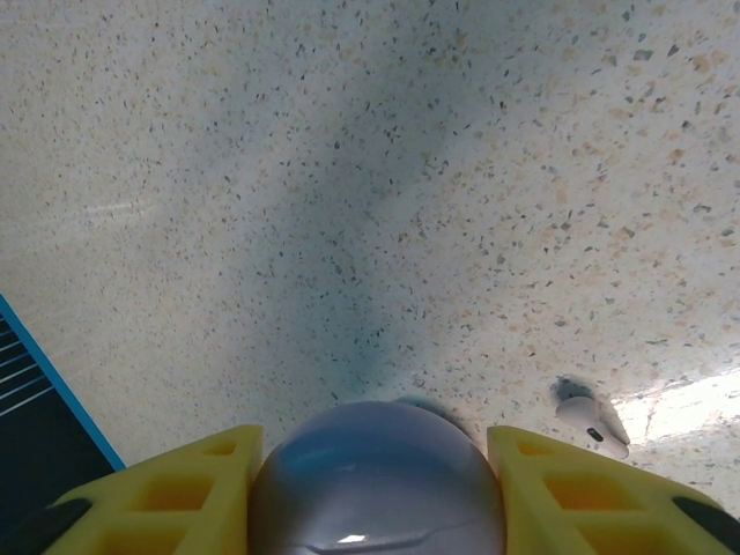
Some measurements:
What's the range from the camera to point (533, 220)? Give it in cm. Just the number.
17.4

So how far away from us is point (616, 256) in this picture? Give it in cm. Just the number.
16.3

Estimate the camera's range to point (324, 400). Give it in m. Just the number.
0.283

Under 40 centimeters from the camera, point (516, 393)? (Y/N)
Y

